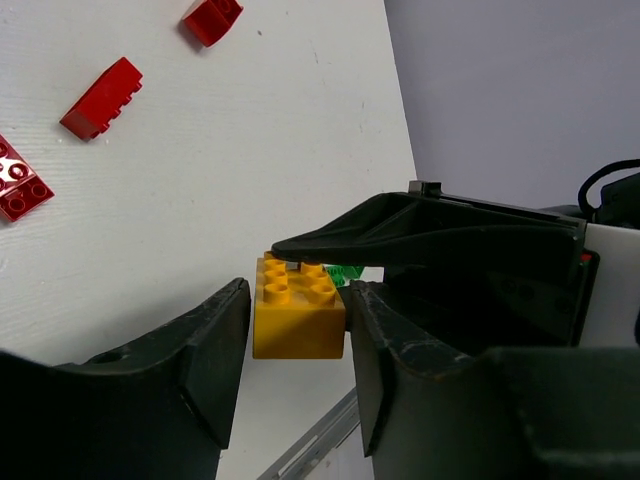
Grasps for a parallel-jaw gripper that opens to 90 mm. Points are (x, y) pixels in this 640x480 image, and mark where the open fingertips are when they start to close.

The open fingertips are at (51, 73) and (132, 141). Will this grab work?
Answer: Yes

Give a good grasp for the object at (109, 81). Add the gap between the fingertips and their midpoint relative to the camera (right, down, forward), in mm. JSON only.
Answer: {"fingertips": [[74, 80], [125, 125]], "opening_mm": 46, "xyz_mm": [-168, -111, 308]}

